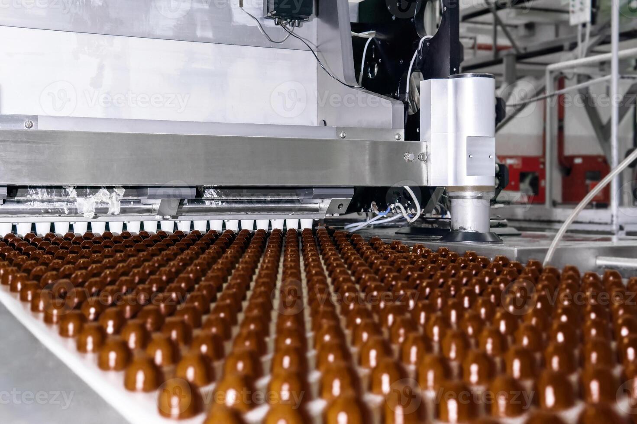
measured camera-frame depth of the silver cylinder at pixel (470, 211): 2.68 m.
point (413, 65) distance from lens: 2.90 m.
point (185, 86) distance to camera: 3.09 m.
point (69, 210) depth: 2.73 m.
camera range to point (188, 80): 3.10 m.
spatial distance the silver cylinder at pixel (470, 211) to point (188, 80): 1.06 m.
